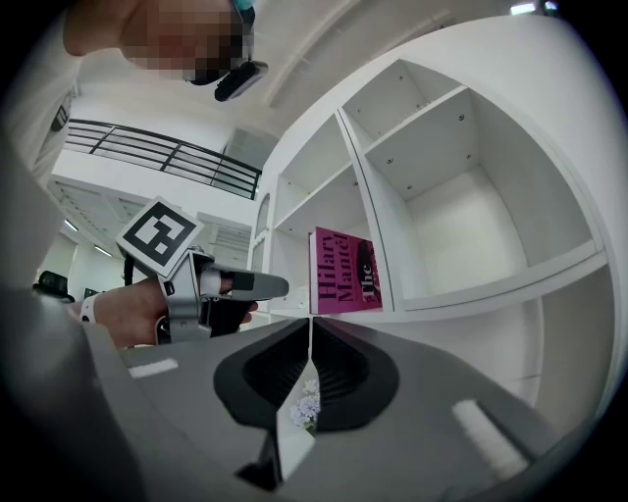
Q: How far away from the viewer does the point at (205, 201) sit (cm)? A rough figure will do.
A: 167
Q: Estimate depth: the point at (394, 280). In cm, please. A rough figure will do.
A: 19
Q: Tell me how far into the scene the magenta book at (343, 273) sits, measured from the camera. In cm, please. A rough figure will do. Write none for anything that's not in the picture.
A: 28
